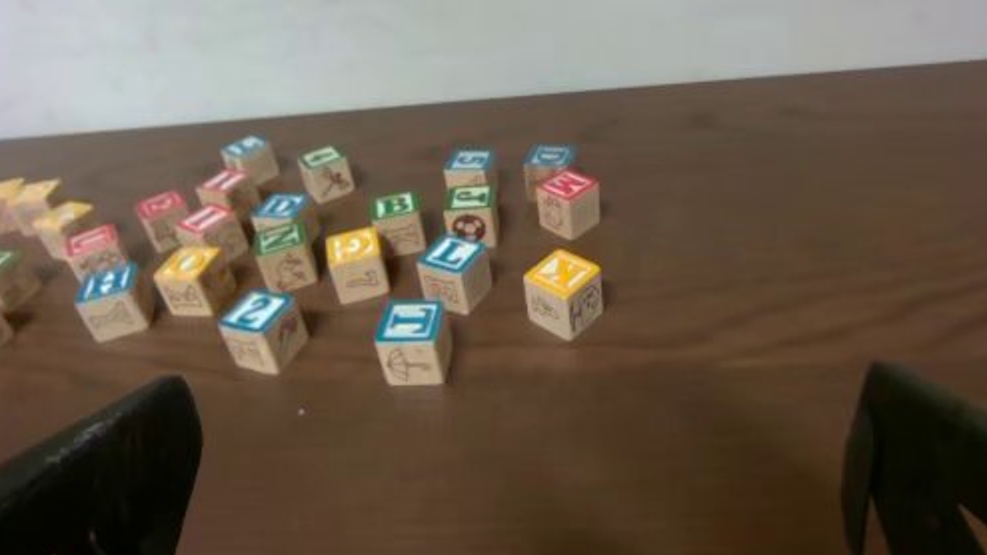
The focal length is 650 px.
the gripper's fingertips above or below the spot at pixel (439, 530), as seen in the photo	above
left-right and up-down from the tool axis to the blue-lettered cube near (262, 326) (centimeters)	left 12.9, down 12.5
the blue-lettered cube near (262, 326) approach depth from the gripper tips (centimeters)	19.8
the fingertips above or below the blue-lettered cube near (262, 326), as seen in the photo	below
